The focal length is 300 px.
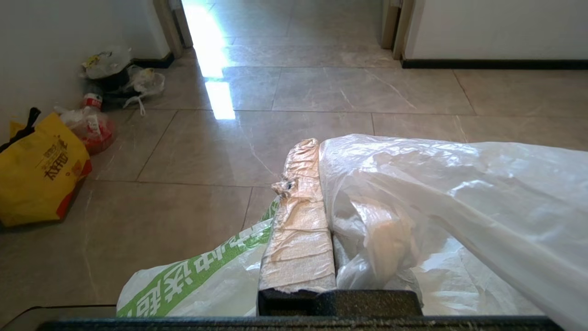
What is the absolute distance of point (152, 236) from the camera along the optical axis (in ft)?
2.792

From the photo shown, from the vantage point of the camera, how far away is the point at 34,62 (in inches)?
39.92

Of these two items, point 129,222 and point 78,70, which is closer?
point 129,222

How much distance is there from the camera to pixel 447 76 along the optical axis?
1.375 m

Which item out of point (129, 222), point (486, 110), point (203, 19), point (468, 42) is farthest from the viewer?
point (203, 19)

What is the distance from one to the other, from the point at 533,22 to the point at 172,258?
1654 millimetres

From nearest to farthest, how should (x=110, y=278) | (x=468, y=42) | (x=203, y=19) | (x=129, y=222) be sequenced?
(x=110, y=278)
(x=129, y=222)
(x=468, y=42)
(x=203, y=19)

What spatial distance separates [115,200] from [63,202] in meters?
0.138

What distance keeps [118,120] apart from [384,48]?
134.3cm

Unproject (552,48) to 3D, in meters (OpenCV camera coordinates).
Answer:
(1.151, -0.533, 1.307)

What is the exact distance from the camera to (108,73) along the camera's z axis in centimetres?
114.0

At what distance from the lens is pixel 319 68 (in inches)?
57.75

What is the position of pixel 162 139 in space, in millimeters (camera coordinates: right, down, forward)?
(-512, -108, 1145)

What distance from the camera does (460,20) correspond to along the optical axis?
126.0 cm

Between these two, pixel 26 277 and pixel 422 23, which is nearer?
pixel 26 277

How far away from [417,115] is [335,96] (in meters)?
0.351

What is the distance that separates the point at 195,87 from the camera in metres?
1.397

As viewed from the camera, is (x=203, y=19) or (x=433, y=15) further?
(x=203, y=19)

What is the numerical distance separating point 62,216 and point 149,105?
0.600 meters

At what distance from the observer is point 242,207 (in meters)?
0.906

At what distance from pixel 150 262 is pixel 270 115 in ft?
2.282

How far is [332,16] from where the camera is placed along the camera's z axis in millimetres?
1942

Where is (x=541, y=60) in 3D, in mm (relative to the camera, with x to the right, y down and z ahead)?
(1141, -492, 1352)
